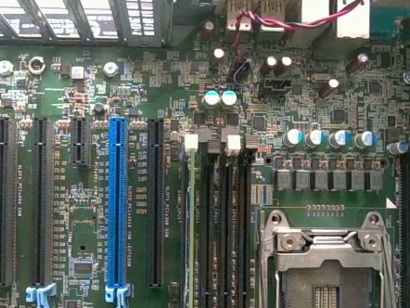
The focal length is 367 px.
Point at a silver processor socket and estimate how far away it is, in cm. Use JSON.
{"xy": [325, 295], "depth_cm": 20.5}
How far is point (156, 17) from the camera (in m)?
0.176
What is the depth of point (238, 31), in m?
0.189
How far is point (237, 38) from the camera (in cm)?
19.6
